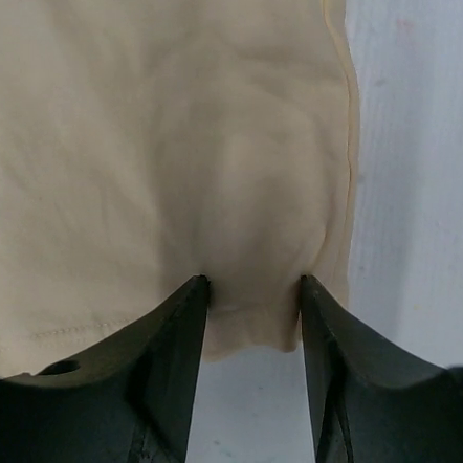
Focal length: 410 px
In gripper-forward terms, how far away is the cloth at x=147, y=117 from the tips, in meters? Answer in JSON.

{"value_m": 0.034}

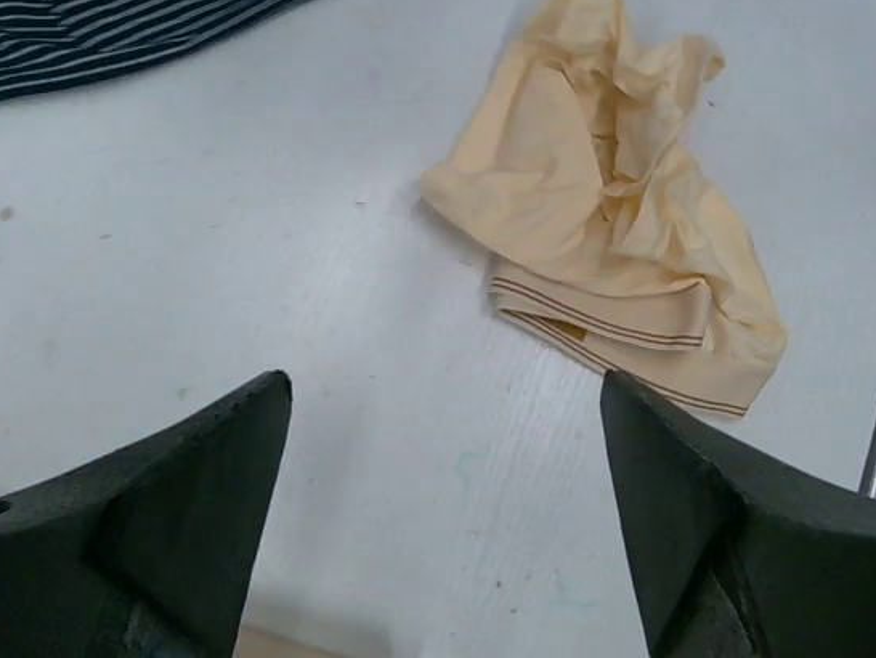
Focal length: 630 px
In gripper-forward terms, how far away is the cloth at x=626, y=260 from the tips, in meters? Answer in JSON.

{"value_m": 0.152}

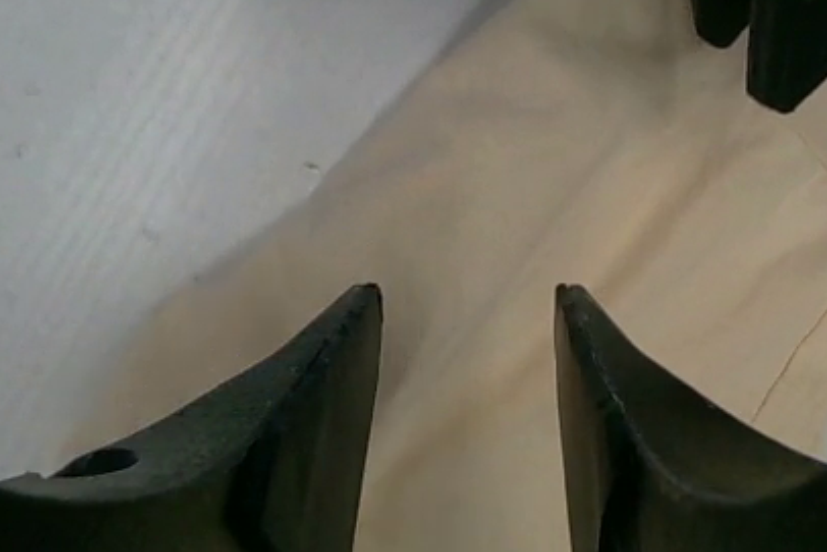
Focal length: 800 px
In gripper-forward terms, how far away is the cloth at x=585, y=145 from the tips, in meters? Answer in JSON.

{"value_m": 0.085}

